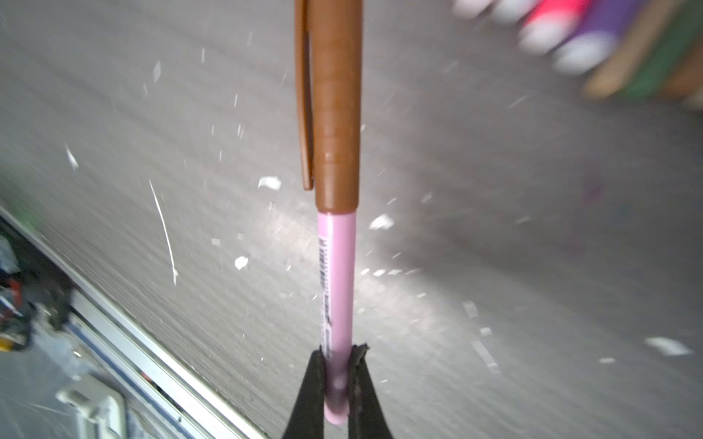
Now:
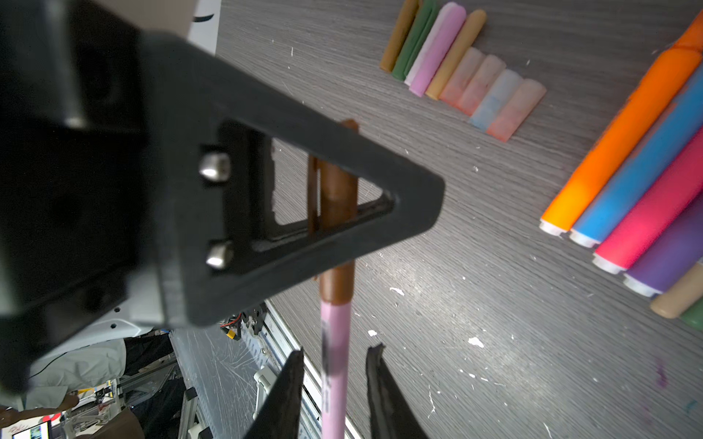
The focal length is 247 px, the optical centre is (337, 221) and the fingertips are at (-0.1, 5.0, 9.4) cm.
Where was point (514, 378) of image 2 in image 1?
[431, 254]
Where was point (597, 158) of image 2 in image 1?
out of view
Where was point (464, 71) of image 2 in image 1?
out of view
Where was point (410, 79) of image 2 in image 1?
out of view
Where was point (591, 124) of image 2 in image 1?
out of view
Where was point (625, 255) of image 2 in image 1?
[575, 8]
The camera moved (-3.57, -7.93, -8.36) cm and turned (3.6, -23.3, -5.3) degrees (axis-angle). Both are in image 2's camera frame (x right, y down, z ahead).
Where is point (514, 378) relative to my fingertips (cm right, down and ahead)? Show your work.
Match in image 1: (431, 254)
Lens distortion: small, but non-square pixels can throw off triangulation
Depth: about 18.7 cm
Right of the camera: about 13.5 cm
Down from the camera: about 11.2 cm
From the fingertips = (right, down, depth) - fingertips = (13.5, 11.2, 18.7) - (-0.1, 5.0, 9.4) = (13.6, 6.2, 9.3) cm
Is that point where the fingertips would close? no
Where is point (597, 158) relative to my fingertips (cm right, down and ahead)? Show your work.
Match in image 1: out of view, so can't triangulate
Depth: about 14.0 cm
Right of the camera: about 14.8 cm
Down from the camera: about -3.4 cm
From the fingertips = (right, down, depth) - fingertips = (14.8, -3.4, 14.0) - (-0.1, 5.0, 9.4) = (14.9, -8.4, 4.6) cm
Is that point where the fingertips would close? no
